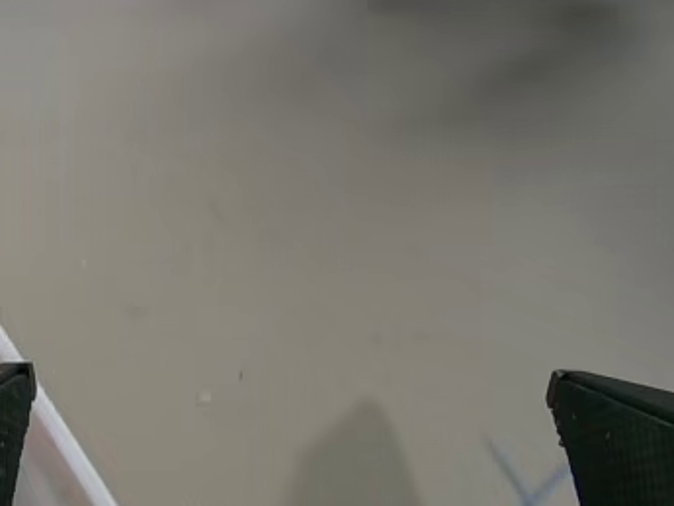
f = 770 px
For this image, is the camera closer to point (30, 395) or not, when compared with point (512, 489)? Return a boolean.
true
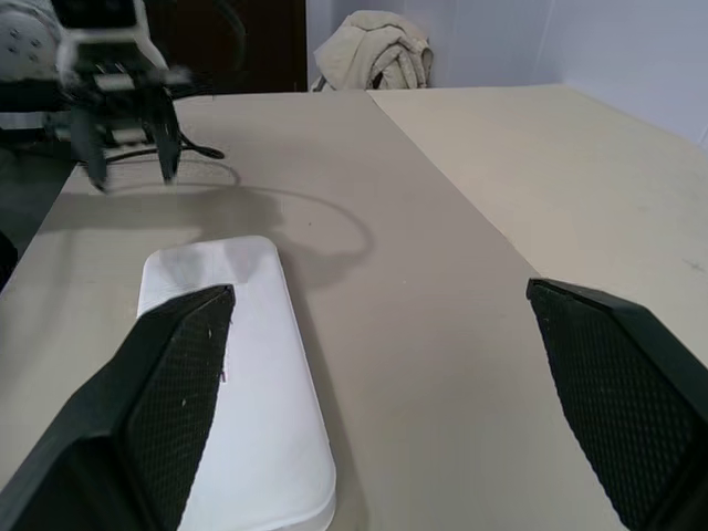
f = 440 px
For this image, is the camera closer to point (55, 344) or not, when compared with point (634, 360)? Return a boolean.
false
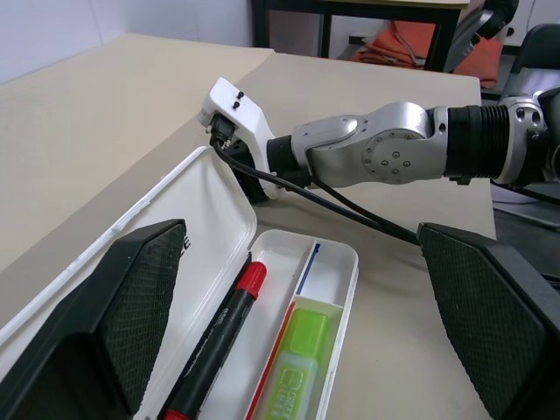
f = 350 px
For this image, is the camera closer to point (435, 57) or not, when compared with point (107, 286)? Return a boolean.
false
